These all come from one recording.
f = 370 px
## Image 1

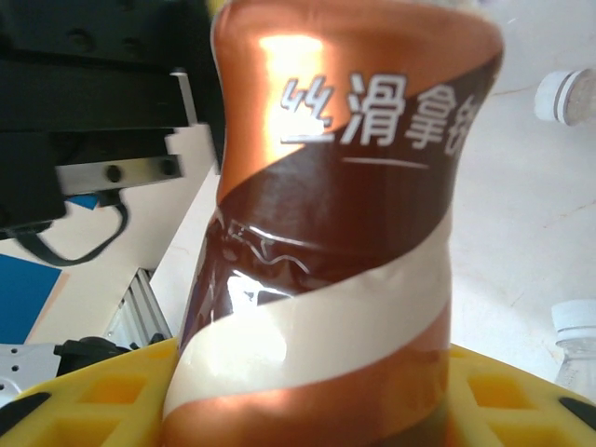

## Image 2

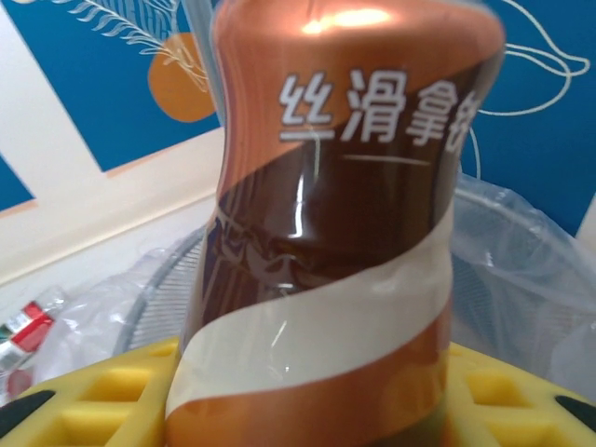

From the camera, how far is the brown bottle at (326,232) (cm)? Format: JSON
{"answer_cm": 5.6}
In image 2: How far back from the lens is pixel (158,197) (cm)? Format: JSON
{"answer_cm": 78.4}
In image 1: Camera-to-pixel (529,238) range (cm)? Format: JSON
{"answer_cm": 23.9}
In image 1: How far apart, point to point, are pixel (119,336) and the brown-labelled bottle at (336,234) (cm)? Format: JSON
{"answer_cm": 72.8}
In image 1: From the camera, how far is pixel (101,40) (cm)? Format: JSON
{"answer_cm": 10.8}
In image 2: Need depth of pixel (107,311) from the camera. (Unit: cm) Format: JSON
{"answer_cm": 20.5}
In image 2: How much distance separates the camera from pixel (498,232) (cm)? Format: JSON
{"answer_cm": 23.4}
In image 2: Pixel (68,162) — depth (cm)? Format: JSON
{"answer_cm": 66.3}
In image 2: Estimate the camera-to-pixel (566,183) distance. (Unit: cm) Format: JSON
{"answer_cm": 20.0}
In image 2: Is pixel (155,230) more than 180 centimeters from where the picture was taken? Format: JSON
{"answer": false}
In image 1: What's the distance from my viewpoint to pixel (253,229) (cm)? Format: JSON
{"answer_cm": 6.2}
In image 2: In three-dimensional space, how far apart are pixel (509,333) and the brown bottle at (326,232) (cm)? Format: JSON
{"answer_cm": 27.0}
